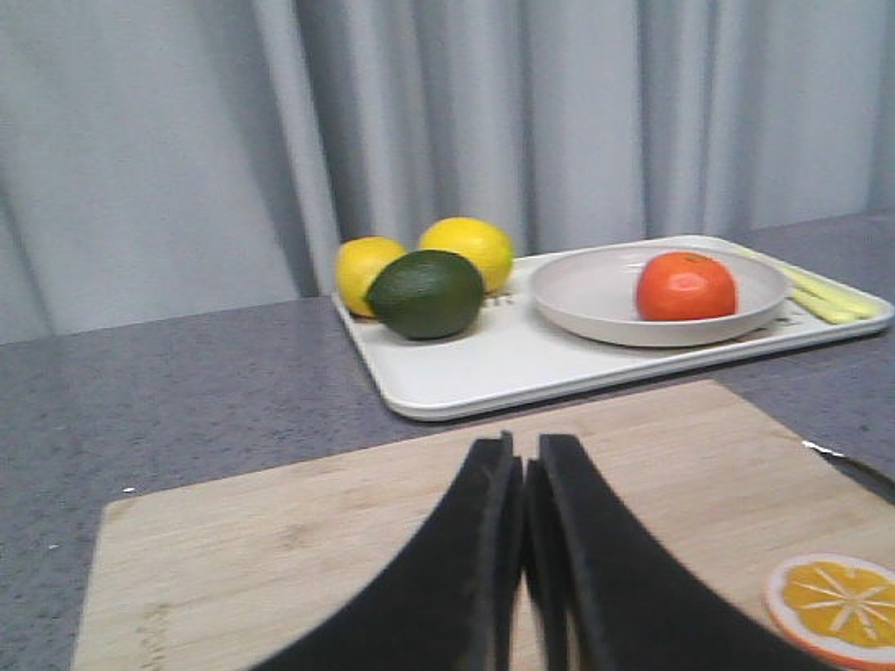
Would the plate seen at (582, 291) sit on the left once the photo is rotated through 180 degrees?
yes
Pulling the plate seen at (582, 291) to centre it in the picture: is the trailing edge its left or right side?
right
